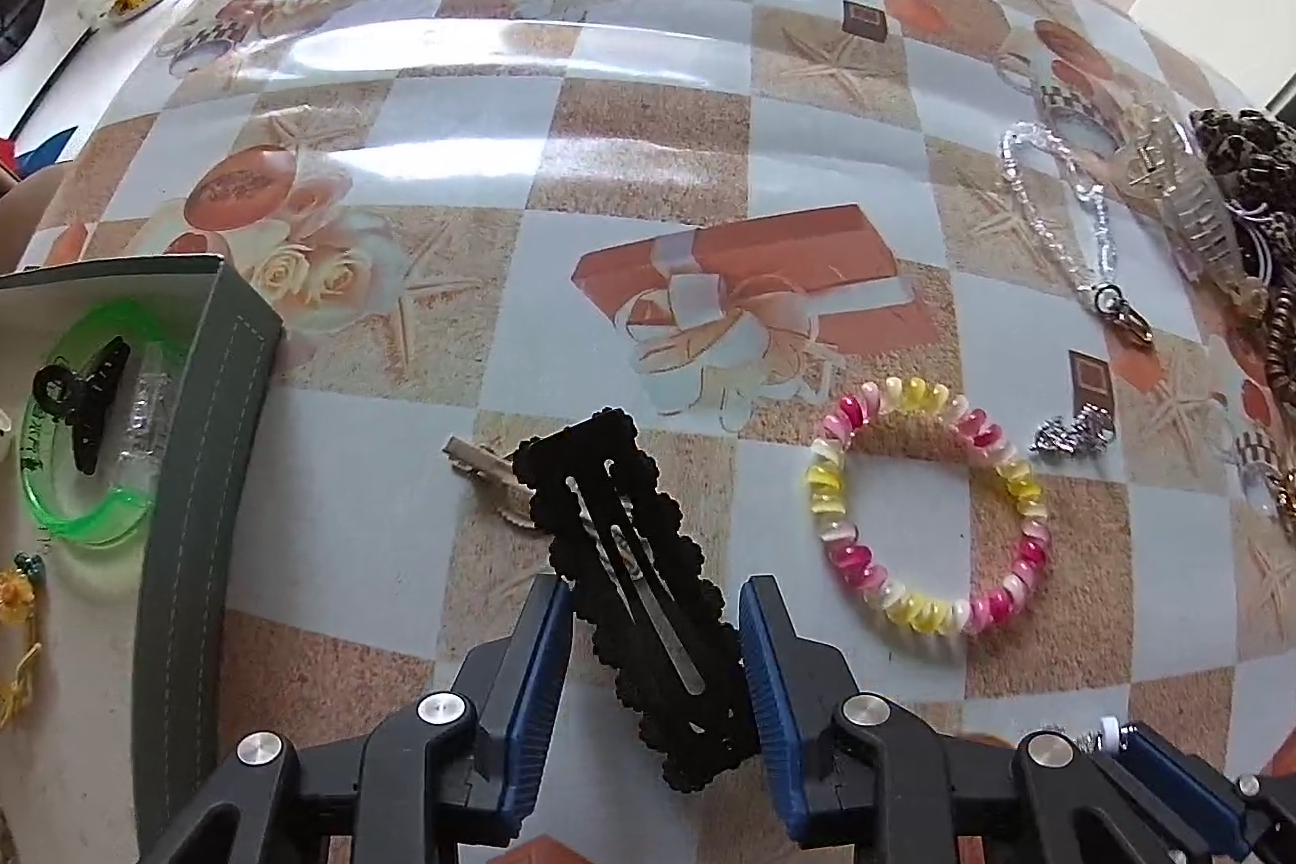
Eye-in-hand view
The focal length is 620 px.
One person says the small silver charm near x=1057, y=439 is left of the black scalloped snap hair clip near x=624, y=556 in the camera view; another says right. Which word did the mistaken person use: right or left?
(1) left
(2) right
(1) left
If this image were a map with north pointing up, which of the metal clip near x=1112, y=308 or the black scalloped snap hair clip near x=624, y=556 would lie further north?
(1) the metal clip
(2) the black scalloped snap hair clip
(1) the metal clip
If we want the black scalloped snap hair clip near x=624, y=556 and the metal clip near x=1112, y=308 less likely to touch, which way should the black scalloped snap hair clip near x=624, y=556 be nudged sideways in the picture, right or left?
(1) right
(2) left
(2) left
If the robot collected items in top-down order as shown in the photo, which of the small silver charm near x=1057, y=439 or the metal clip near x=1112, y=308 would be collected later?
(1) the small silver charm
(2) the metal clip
(1) the small silver charm
